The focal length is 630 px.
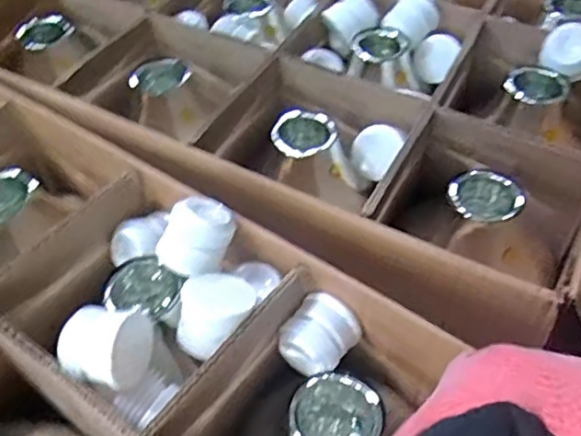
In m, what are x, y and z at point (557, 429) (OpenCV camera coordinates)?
(0.071, 0.056, 0.166)

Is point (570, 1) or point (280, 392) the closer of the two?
point (280, 392)

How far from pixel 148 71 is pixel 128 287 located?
0.236m

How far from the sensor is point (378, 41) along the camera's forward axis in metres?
0.596

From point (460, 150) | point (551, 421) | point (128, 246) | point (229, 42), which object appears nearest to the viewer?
point (551, 421)

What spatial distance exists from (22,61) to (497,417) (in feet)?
1.864

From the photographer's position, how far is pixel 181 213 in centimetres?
39.8

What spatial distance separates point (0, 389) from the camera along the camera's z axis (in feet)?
1.421

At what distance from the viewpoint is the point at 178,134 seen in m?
0.551

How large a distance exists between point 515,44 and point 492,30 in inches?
0.97

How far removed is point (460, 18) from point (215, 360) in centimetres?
41.9

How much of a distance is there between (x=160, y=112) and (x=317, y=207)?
19.8 cm

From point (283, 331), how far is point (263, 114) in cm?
27.5

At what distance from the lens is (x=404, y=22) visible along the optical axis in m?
0.595

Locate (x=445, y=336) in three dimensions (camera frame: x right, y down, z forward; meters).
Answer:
(0.088, 0.067, 0.354)

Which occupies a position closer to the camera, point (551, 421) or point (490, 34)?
point (551, 421)

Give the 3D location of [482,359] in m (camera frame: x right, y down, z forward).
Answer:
(0.056, 0.041, 0.182)

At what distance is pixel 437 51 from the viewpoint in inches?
23.15

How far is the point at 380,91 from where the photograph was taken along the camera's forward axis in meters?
0.521

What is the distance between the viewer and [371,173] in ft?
1.706

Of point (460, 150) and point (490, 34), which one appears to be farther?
point (490, 34)

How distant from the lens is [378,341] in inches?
15.77

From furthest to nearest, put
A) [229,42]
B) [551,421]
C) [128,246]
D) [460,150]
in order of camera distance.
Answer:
[229,42], [460,150], [128,246], [551,421]
